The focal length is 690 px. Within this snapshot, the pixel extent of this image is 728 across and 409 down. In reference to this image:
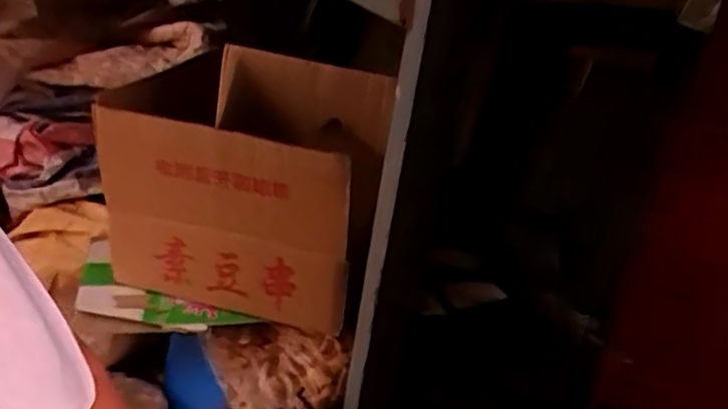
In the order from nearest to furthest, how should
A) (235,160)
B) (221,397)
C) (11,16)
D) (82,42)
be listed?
1. (235,160)
2. (221,397)
3. (11,16)
4. (82,42)

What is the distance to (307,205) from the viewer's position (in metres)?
0.711

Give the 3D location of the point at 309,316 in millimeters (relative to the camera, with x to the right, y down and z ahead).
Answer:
(-61, 124, 763)

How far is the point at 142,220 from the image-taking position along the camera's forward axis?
76.2 centimetres

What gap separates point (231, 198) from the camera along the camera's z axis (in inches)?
28.75

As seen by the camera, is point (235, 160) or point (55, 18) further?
point (55, 18)

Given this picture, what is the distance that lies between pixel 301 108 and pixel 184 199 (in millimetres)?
278

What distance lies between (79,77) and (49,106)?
6.8 cm

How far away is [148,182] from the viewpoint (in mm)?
736

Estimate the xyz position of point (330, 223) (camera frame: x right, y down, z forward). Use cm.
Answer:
(-3.5, 1.9, 71.4)

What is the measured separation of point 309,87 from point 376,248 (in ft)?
1.180

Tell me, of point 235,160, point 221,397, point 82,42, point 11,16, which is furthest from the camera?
point 82,42

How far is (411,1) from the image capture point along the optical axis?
57.2 cm

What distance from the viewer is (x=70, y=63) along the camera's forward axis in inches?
42.39

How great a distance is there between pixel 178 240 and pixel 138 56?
46.5 centimetres

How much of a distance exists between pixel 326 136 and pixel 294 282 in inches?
10.69

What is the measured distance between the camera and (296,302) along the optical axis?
2.481 ft

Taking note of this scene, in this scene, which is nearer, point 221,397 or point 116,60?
point 221,397

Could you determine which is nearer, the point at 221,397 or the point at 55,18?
the point at 221,397

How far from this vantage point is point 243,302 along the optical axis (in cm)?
77.9

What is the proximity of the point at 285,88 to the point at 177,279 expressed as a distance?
323 mm

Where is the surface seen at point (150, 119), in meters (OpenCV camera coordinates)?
(-0.215, -0.086, 0.694)

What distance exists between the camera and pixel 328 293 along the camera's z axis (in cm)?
74.8
